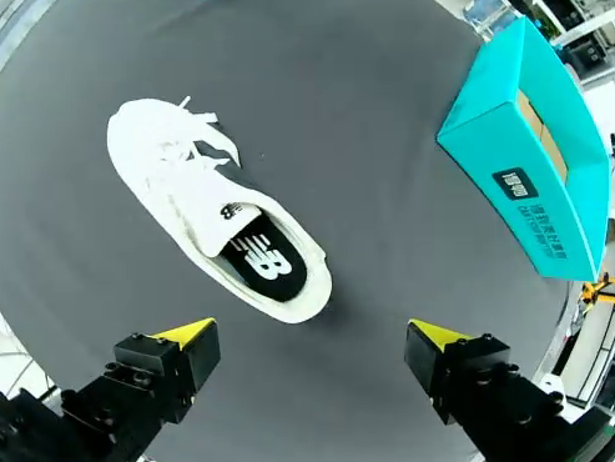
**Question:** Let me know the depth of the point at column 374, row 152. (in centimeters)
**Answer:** 29.6 cm.

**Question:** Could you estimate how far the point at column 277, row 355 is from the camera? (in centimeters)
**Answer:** 28.0 cm.

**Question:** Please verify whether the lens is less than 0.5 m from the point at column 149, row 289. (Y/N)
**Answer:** Y.

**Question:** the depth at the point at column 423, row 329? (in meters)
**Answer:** 0.099 m.

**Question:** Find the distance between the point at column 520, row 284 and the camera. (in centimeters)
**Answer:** 34.7 cm.

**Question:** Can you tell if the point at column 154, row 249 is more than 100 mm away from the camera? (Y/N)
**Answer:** Y.

